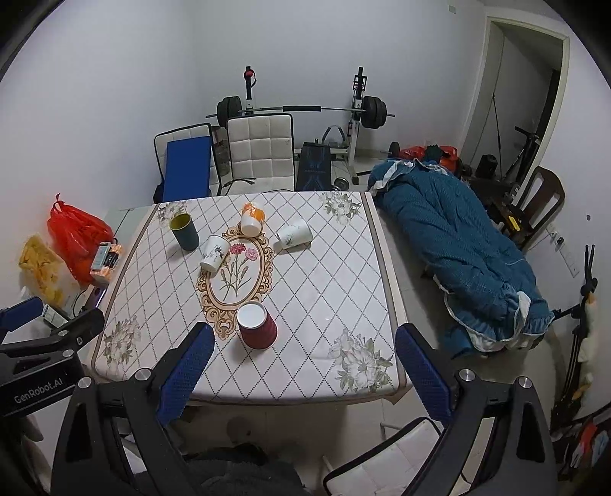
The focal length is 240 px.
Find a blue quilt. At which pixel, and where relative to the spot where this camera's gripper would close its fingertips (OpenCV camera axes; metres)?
[458, 244], offset (0.880, -0.122, 1.001)

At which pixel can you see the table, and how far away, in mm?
(325, 289), 606 mm

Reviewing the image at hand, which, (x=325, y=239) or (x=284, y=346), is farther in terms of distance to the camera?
(x=325, y=239)

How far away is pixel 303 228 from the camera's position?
2.142ft

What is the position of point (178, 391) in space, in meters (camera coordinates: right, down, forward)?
(-0.053, 0.056, 0.078)

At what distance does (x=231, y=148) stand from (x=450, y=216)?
147.7 cm

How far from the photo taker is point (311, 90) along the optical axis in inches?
73.12

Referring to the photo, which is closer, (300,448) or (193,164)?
(300,448)

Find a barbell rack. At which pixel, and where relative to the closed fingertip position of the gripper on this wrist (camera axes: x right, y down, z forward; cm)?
(298, 108), offset (-4.5, -135.7, 163.5)

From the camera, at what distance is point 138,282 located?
605 mm

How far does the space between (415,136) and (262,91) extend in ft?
5.770

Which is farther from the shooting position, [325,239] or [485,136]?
[485,136]

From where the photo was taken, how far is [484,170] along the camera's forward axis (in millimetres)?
2325

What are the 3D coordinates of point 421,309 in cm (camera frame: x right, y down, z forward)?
(75.1, 32.0, 134.5)

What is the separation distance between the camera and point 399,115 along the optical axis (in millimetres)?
2054

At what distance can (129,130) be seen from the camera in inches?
34.29

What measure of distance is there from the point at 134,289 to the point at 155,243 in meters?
0.187

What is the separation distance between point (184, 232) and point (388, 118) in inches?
95.44

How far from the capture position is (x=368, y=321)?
1.804ft

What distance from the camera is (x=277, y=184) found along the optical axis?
4.610ft
